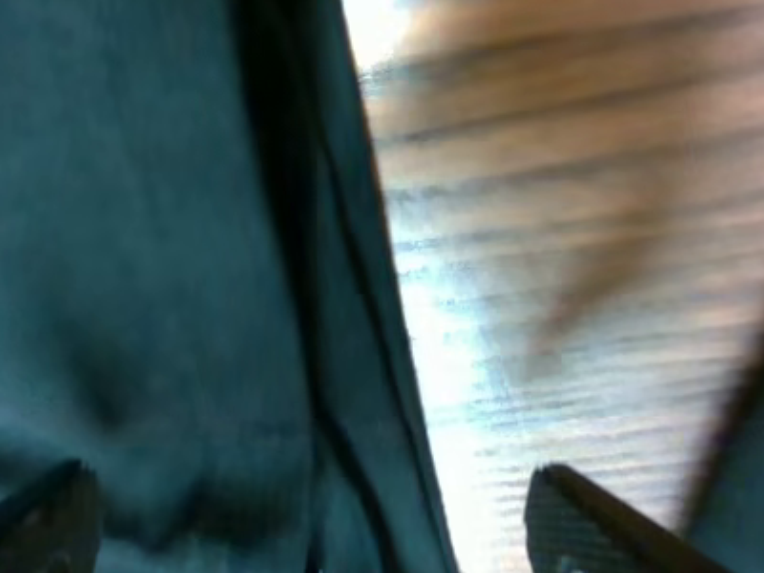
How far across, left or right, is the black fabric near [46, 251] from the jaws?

1.8 inches to the left

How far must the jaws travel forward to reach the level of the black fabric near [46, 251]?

about 1.1 inches

